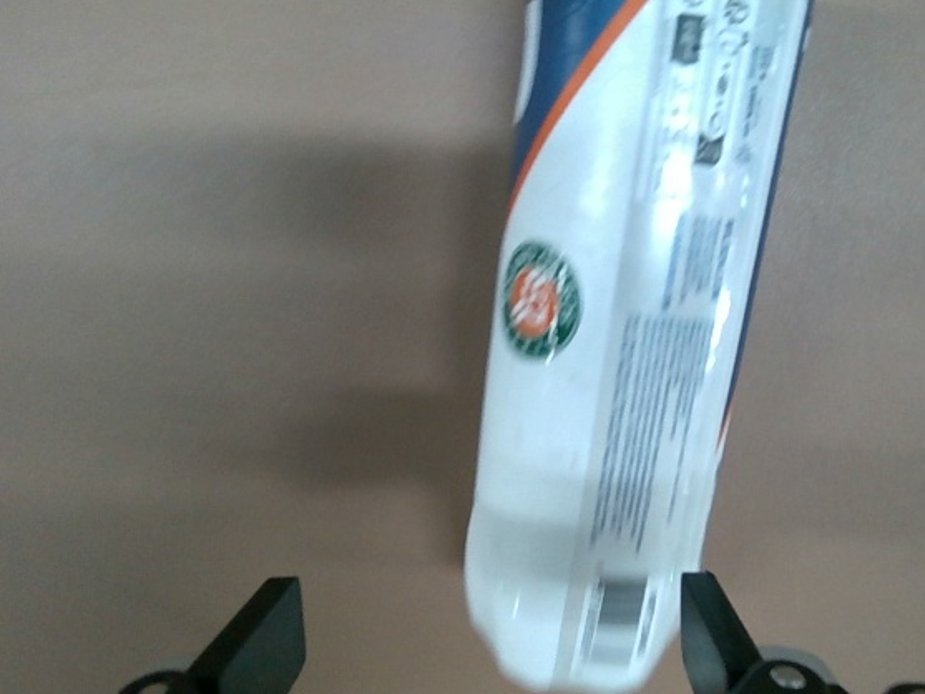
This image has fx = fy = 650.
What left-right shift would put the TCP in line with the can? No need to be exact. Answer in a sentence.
That's 0.03 m to the right.
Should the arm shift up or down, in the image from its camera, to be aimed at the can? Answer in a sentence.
Camera frame says up.
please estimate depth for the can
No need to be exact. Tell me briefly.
About 0.15 m.
